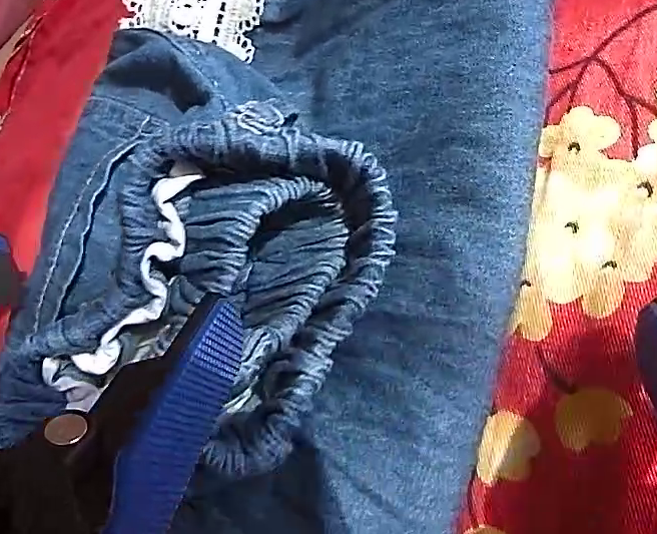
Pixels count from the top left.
[request] Can you tell me which is farther away, the surface at (175, 188) or the surface at (608, 291)?
[reply] surface at (175, 188)
[request] Can you tell me which is farther away, the surface at (240, 16) or the surface at (584, 8)?
[reply] surface at (240, 16)
[request] How far away from the viewer does the surface at (247, 515) sit (m)? Roughly is fine. Number only.
[reply] 0.15
[request] What's the range from the camera to the surface at (521, 124) (m)? Roughly is fine. Number only.
[reply] 0.14
[request] Guess how far the surface at (400, 386) is from the lens. (in m) Roughly is fine. Number only.
[reply] 0.14
